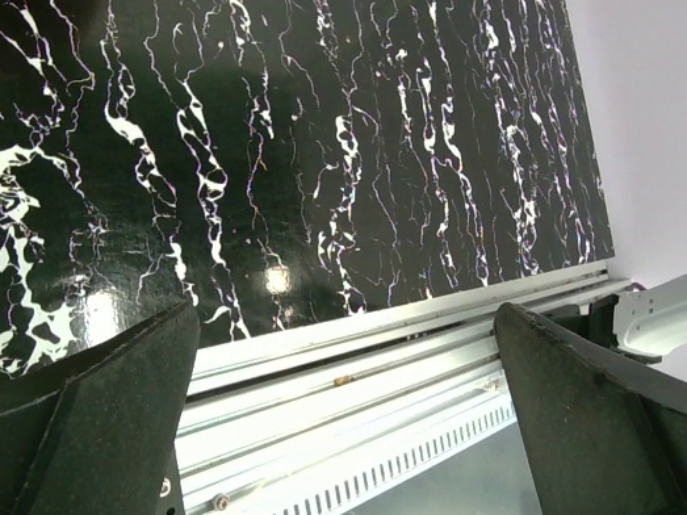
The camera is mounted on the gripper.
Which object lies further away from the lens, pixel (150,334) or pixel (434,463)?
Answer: pixel (434,463)
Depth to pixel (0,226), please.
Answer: ~334 millimeters
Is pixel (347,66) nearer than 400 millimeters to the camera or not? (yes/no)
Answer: no
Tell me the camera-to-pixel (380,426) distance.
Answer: ~501 millimeters
